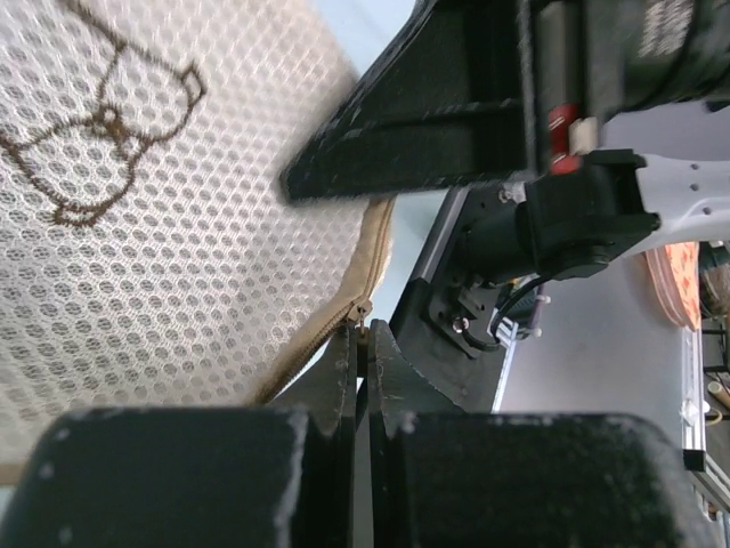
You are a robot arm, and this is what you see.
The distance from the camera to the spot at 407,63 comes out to 14.5 centimetres.
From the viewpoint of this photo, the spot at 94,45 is 11.9 centimetres away.
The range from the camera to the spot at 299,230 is 14.9 centimetres.
